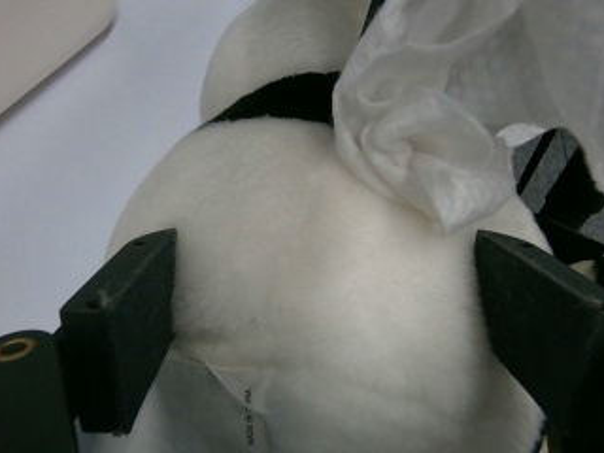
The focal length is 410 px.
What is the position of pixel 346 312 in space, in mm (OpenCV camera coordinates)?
(9, 17, 82)

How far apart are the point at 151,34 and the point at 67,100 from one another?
0.079 meters

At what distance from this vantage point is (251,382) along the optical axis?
0.269 feet

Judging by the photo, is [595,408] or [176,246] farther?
[176,246]

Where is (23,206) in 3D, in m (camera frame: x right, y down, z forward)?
(-0.157, -0.011, 0.225)

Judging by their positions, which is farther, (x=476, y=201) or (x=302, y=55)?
(x=302, y=55)

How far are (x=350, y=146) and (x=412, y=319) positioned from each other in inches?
1.53

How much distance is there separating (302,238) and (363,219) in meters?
0.014

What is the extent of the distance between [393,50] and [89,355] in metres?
0.083

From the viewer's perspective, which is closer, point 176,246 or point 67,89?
point 176,246

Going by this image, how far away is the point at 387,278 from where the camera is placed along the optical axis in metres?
0.085

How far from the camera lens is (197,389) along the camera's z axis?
8.4 cm

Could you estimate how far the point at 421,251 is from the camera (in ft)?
0.293

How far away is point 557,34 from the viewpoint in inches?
2.99

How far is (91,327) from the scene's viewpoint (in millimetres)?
61

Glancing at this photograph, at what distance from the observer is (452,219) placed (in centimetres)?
9.0

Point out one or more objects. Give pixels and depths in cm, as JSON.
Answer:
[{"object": "wipe", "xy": [457, 123], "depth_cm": 8.4}]

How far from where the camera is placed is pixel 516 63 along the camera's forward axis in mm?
83
